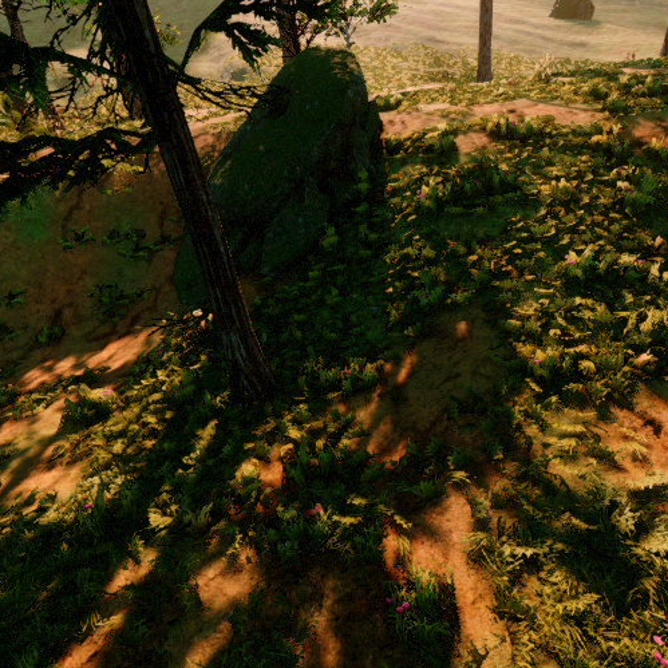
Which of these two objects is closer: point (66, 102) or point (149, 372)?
point (149, 372)

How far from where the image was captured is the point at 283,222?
9.07 metres

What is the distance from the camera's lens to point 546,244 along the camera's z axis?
6616mm

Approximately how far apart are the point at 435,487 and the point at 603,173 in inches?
270

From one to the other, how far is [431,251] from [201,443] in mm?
4763

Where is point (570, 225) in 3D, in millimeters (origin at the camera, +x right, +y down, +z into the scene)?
(3803, -1767, 6815)

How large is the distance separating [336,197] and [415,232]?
2088mm

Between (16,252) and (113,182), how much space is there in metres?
2.89

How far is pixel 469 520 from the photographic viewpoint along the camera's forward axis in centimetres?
400

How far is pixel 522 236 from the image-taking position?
22.2ft

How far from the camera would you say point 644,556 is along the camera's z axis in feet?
10.7

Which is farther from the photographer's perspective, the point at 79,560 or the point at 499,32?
the point at 499,32

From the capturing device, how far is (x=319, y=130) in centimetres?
870

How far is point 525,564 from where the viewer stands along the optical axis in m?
3.56

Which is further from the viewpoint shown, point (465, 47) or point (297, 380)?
point (465, 47)

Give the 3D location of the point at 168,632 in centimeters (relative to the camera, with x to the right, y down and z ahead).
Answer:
(-137, 244, 371)

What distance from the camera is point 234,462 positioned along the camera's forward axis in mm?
5474

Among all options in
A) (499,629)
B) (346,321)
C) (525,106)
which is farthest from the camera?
(525,106)

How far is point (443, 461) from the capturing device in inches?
183

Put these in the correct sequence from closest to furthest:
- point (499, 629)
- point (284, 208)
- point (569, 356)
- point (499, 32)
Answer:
point (499, 629) < point (569, 356) < point (284, 208) < point (499, 32)

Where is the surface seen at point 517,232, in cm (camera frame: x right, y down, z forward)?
(299, -168, 692)

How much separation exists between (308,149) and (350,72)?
1.97 m

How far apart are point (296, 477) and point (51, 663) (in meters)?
2.45
